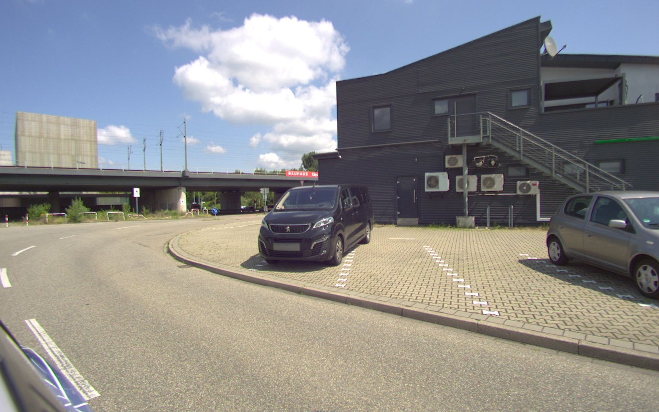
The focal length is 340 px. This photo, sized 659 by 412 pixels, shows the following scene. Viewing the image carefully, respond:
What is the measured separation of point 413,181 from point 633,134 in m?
8.57

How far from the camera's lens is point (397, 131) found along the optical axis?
16781 millimetres

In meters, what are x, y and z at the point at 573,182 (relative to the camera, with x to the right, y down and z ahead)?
(9.45, -0.83, 12.98)

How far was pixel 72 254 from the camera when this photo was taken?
11030 mm

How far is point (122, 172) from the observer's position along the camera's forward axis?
49.3m

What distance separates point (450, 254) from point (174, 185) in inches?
2150

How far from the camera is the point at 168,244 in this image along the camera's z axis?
13.5m

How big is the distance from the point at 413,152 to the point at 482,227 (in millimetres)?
4559

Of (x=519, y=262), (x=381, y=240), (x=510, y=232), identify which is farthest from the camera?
(x=510, y=232)

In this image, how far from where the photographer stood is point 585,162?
1404 centimetres

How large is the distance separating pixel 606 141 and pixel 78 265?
61.7 feet

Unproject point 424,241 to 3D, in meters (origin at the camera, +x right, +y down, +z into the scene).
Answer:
(3.18, 1.14, 10.88)

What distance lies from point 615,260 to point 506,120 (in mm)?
9493

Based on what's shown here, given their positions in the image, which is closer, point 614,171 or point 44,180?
point 614,171

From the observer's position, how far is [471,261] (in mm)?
7609

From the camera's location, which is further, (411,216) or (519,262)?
(411,216)

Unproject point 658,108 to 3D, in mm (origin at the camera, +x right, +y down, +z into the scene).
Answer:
(12709, -3561, 13010)

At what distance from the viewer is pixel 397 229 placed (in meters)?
14.5

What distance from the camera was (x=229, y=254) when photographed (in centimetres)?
984

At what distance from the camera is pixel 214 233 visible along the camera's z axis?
1601cm

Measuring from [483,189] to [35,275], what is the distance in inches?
607

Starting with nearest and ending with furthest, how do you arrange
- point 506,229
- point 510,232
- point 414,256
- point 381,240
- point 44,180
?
point 414,256 < point 381,240 < point 510,232 < point 506,229 < point 44,180
